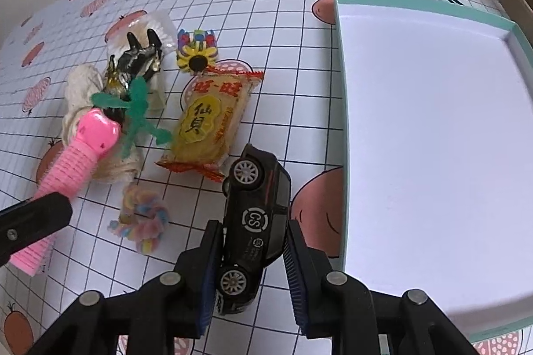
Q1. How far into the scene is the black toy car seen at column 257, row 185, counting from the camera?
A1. 0.107 meters

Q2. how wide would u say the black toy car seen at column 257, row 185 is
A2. 0.025 meters

